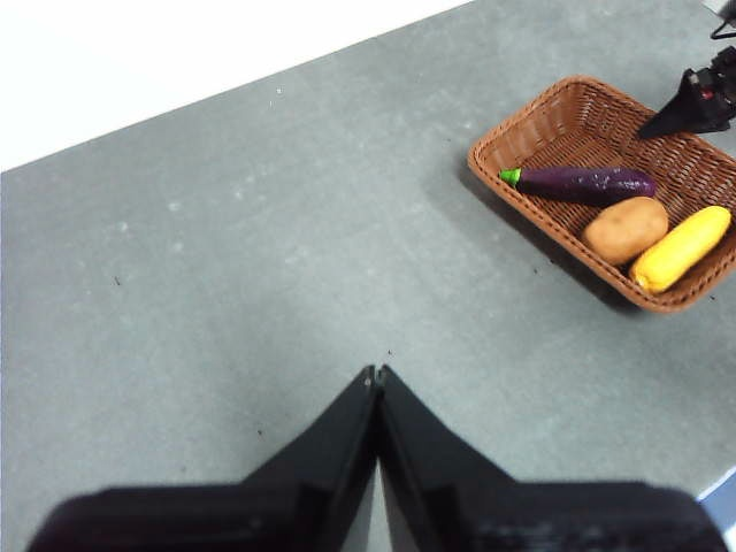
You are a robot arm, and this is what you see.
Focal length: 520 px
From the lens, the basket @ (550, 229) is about 55 centimetres away.
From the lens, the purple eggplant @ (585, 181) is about 58 centimetres away.
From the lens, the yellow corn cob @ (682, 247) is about 52 centimetres away.
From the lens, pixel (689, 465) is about 46 centimetres away.
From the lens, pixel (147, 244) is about 63 centimetres away.
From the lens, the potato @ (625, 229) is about 54 centimetres away.
